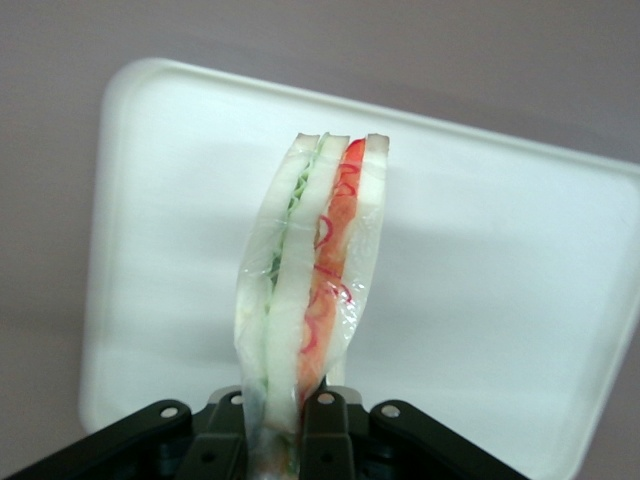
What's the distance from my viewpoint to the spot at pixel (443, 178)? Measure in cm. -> 26.3 centimeters.
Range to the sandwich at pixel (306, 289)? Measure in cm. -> 12.0 centimeters.
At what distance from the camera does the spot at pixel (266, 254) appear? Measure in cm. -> 12.9 centimeters.
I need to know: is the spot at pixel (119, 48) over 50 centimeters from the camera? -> No.
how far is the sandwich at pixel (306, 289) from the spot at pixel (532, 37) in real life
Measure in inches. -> 9.5 inches.
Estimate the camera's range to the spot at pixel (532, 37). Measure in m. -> 0.248 meters.
